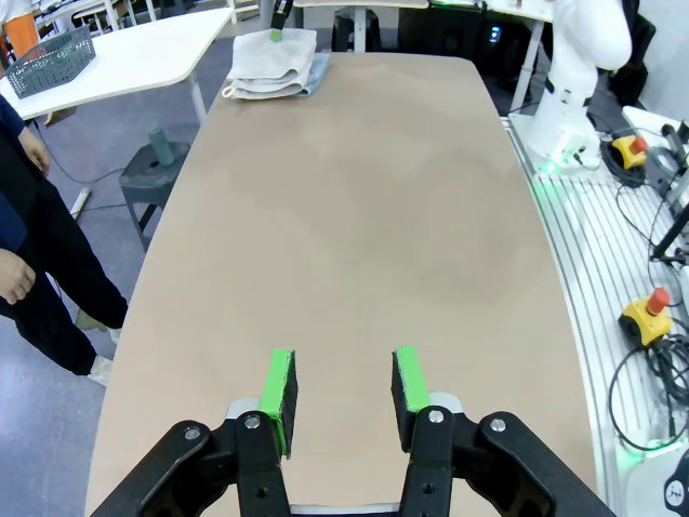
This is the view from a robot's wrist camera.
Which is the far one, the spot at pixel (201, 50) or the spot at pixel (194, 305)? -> The spot at pixel (201, 50).
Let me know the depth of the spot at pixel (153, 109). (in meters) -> 2.35 m.
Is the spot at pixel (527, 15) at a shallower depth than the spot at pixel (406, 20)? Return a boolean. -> True
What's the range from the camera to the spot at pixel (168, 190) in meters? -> 1.31 m.
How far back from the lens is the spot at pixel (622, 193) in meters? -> 0.81 m.
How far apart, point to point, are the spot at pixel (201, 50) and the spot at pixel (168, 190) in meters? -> 0.53 m.
